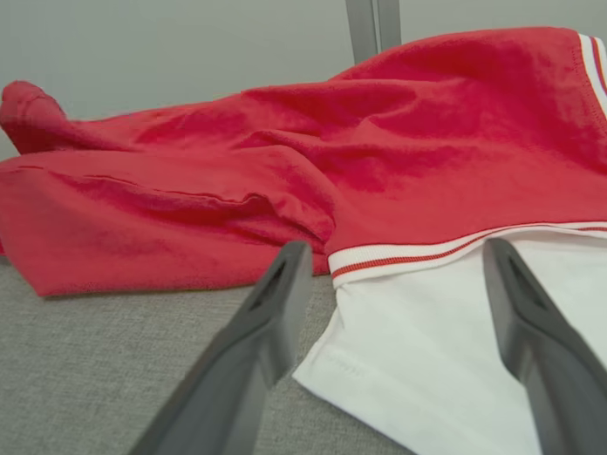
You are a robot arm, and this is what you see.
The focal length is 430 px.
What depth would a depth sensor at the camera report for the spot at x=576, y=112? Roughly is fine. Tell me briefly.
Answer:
About 0.23 m from the camera.
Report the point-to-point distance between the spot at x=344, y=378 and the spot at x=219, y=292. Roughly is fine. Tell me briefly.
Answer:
Close to 0.08 m.
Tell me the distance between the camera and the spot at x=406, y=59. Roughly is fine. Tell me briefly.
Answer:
Approximately 0.30 m.
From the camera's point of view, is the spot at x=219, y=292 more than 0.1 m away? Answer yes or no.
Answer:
Yes
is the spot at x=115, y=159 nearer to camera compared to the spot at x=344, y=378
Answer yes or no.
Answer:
No
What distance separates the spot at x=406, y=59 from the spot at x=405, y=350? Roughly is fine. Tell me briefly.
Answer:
roughly 0.22 m
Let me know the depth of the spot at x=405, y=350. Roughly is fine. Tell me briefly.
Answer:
It's 0.16 m away.
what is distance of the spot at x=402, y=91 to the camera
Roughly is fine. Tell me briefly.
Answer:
Looks like 0.28 m.
